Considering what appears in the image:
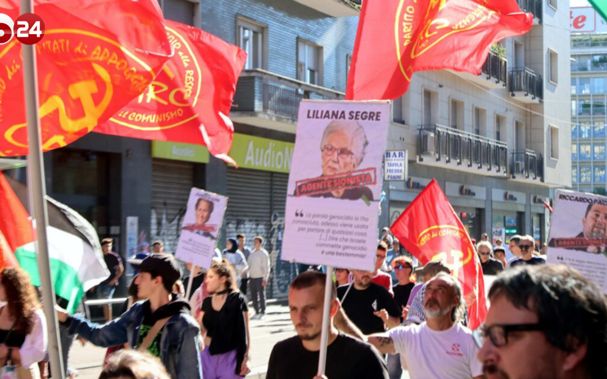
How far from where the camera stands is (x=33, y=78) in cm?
494

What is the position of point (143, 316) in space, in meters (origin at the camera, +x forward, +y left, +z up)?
(5.86, 0.99, -0.78)

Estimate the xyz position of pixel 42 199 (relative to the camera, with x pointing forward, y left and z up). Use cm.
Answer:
(473, 130, -5)

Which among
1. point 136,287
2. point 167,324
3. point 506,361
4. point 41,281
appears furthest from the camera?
point 136,287

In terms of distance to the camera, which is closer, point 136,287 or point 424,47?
point 136,287

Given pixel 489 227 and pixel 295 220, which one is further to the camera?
pixel 489 227

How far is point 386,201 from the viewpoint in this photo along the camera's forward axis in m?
29.6

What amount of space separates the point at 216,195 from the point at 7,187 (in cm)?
461

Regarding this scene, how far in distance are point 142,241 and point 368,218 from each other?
14.9m

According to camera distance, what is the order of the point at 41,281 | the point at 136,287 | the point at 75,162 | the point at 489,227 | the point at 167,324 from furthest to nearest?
1. the point at 489,227
2. the point at 75,162
3. the point at 136,287
4. the point at 167,324
5. the point at 41,281

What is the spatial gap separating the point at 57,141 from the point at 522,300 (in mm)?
4577

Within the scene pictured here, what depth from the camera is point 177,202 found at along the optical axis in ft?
69.1

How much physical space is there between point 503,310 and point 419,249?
8580 millimetres

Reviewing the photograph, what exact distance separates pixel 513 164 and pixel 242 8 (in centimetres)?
2013

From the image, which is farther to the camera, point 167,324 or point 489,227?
point 489,227

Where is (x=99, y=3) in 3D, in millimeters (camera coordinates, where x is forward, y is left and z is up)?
(6562, 1413, 1290)

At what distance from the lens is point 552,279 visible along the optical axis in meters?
2.27

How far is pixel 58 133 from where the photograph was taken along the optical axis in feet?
20.5

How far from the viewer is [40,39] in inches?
245

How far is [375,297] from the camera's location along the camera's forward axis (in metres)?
9.02

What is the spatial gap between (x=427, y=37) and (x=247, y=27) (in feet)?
47.8

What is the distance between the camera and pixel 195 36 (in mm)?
8820

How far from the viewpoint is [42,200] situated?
4723 millimetres
